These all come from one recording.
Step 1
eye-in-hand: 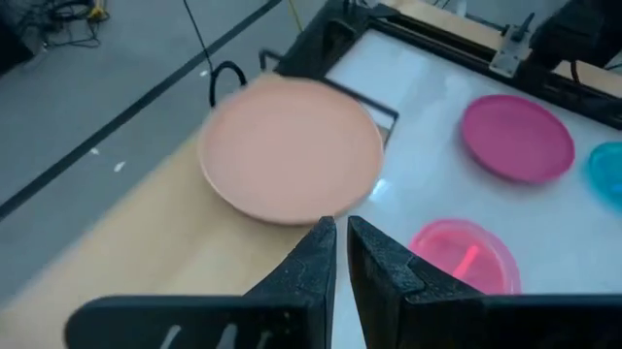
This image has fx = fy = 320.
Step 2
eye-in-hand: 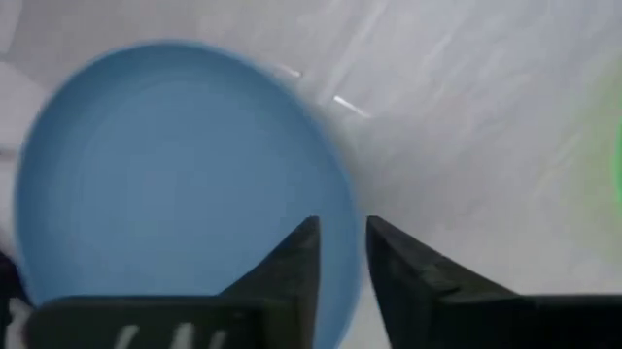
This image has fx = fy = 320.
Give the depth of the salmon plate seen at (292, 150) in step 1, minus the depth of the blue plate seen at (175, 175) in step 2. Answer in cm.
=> 19.5 centimetres.
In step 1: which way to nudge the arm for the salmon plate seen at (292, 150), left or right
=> Left.
